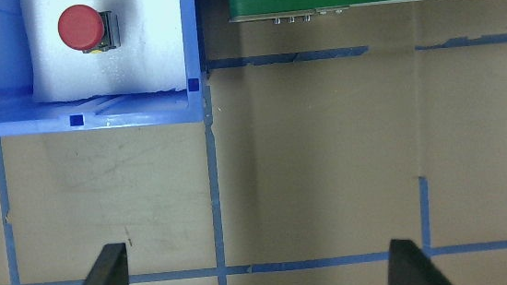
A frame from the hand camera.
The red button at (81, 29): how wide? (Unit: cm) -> approximately 3.8 centimeters
